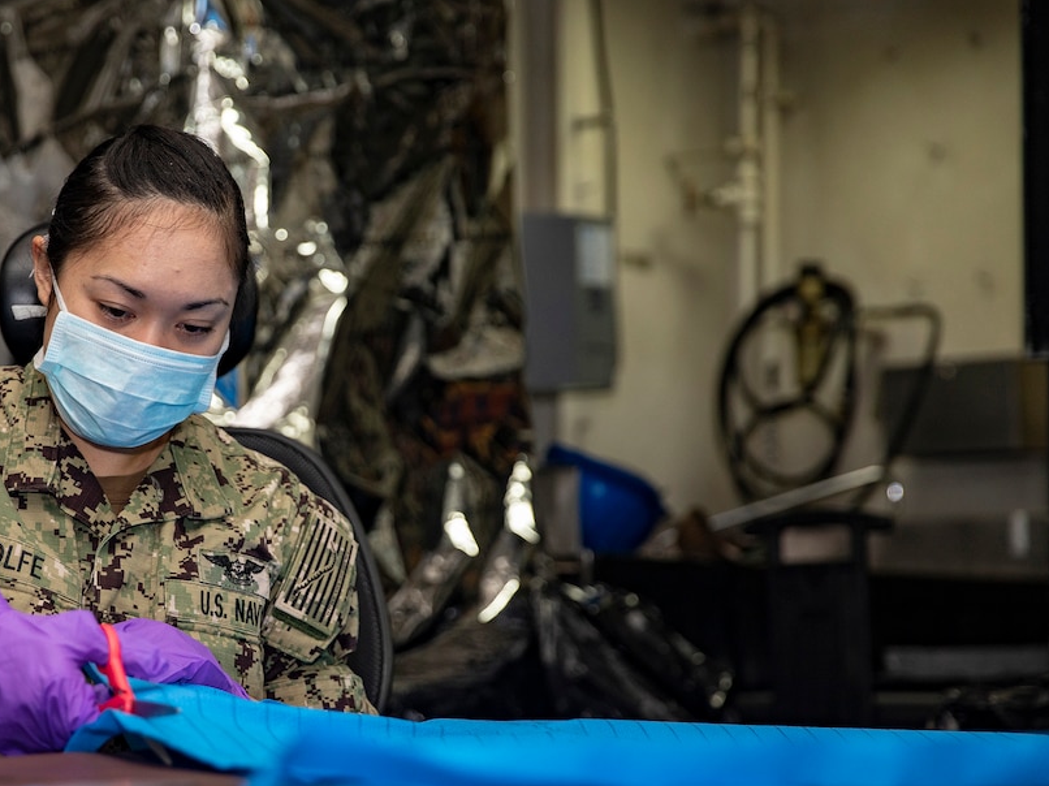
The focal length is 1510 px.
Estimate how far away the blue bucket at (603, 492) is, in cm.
407.0
